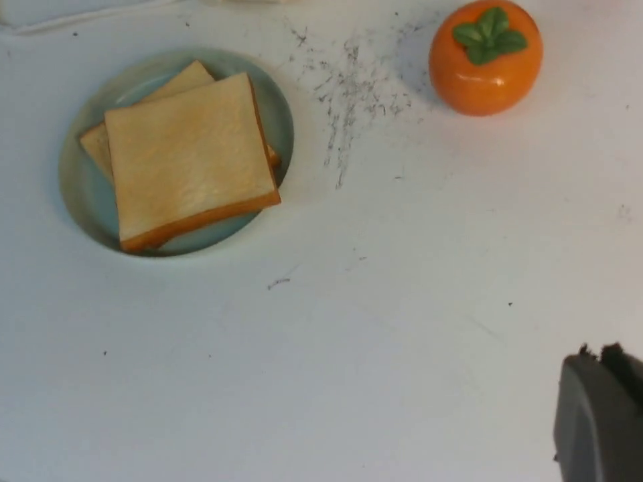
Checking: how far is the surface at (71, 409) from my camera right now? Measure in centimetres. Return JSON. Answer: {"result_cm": 43.6}
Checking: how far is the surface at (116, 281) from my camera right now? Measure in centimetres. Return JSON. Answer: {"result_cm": 46.9}
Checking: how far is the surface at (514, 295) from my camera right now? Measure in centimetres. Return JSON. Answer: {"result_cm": 41.6}
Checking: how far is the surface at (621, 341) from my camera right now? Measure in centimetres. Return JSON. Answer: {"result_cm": 39.2}
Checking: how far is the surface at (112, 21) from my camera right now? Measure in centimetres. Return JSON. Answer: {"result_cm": 56.7}
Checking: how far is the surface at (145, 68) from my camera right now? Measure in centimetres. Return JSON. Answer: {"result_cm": 53.3}
